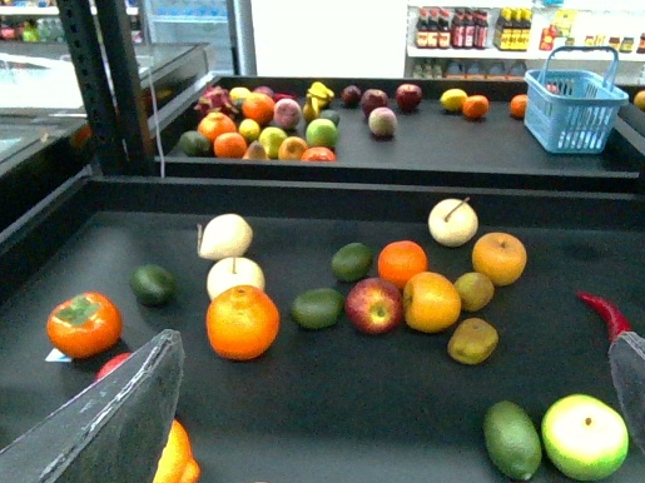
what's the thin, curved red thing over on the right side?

a red chili pepper

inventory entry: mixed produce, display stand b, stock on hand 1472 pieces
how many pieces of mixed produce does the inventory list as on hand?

the inventory lists 1472 pieces on hand.

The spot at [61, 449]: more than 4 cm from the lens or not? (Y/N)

Y

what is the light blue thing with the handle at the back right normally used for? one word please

carrying

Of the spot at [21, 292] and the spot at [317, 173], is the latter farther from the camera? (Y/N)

Y

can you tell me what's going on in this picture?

a gripper is over a dark display table with scattered fruit and vegetables, with more produce, a light blue basket and shelves of bottles behind it.

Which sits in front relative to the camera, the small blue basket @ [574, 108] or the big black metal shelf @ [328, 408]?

big black metal shelf

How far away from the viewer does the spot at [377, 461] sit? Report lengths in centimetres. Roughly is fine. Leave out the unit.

54

